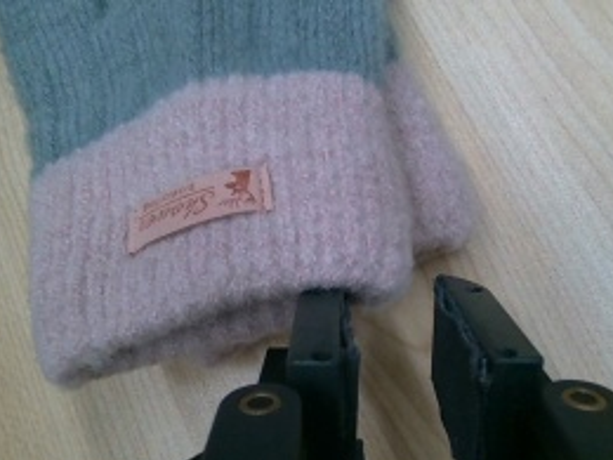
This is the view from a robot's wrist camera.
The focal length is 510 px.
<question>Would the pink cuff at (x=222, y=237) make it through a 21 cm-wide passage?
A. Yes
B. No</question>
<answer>A</answer>
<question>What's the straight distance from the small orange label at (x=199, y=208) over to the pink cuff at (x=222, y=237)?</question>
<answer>1 cm</answer>
